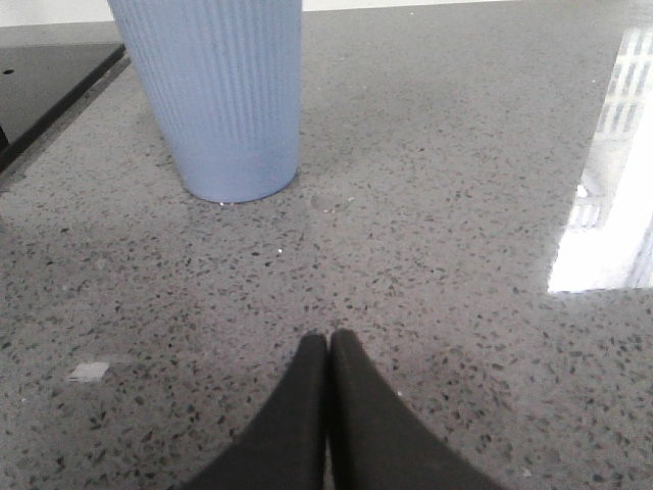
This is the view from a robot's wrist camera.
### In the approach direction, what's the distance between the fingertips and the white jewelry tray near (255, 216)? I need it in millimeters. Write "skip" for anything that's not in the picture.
skip

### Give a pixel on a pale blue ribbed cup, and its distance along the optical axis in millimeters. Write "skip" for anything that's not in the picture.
(219, 92), 193 mm

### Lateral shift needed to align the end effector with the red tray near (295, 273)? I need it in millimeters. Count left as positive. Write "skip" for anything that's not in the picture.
skip

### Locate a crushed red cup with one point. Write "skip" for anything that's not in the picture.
skip

